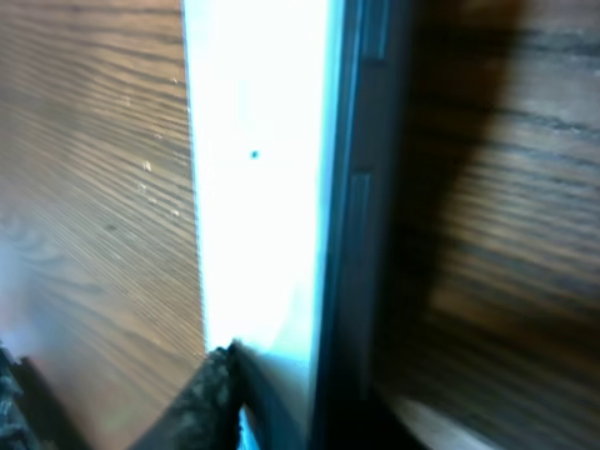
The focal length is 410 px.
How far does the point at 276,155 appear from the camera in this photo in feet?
0.24

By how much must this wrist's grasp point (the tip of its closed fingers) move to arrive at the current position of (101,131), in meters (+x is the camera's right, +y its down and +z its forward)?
(-0.074, -0.070, 0.059)

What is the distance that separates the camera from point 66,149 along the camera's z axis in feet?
0.59

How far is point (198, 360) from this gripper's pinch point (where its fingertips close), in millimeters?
75

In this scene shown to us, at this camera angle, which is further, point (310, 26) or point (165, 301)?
point (165, 301)

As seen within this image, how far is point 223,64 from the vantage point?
0.08m

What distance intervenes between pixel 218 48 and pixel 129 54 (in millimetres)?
59

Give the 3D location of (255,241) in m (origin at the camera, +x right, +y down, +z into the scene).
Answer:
(-0.009, 0.003, 0.080)

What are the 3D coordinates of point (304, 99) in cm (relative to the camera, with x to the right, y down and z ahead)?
(0.1, -2.0, 6.4)

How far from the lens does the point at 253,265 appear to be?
81 mm

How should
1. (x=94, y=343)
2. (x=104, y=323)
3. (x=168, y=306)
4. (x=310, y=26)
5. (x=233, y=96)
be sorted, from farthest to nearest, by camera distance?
(x=94, y=343)
(x=104, y=323)
(x=168, y=306)
(x=233, y=96)
(x=310, y=26)

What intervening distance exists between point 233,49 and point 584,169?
6.4 centimetres

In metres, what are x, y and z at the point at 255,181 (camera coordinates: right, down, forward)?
(-0.009, -0.008, 0.078)

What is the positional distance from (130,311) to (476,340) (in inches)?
6.27

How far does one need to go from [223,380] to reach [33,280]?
28.8 cm

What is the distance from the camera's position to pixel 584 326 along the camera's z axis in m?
0.07

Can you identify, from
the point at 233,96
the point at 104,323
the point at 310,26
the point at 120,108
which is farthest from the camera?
the point at 104,323

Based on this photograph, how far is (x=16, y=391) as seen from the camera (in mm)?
383

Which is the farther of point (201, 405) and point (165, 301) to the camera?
point (165, 301)

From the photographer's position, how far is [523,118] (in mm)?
63

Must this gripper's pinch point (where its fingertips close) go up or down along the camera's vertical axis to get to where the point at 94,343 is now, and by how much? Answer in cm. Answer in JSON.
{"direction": "down", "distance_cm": 3.6}

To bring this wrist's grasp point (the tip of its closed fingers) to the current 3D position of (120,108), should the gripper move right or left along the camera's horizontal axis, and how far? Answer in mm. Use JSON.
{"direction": "left", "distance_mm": 60}

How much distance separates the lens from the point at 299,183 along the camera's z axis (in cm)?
6.7

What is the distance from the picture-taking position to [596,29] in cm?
5.4

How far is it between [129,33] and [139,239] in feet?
0.25

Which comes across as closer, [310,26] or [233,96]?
[310,26]

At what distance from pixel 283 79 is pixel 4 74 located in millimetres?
216
